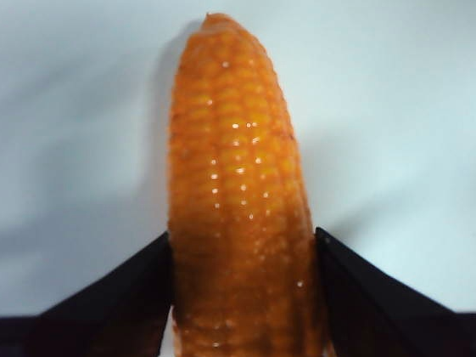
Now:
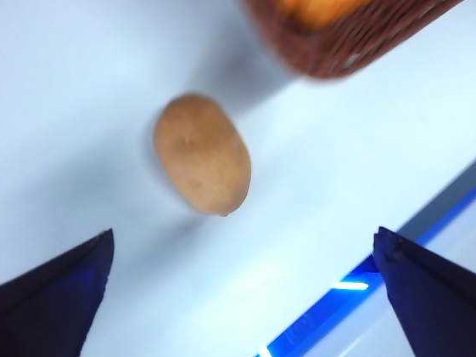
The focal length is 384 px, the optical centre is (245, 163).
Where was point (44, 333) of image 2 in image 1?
on the gripper
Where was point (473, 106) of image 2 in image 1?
out of view
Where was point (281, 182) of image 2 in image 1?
out of view
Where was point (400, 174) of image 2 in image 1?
out of view
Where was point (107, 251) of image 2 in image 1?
on the gripper
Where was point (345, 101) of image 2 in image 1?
out of view
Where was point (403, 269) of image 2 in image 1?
on the gripper
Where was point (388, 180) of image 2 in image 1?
out of view
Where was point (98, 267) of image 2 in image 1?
on the gripper
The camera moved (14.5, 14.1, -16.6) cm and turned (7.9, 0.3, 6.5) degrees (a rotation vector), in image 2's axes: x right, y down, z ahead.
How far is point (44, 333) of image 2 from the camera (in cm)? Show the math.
In image 1: it moves with the camera, so can't triangulate
Depth by eye: about 5.7 cm
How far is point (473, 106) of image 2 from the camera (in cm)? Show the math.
In image 1: out of view, so can't triangulate
Depth by eye: about 35.1 cm
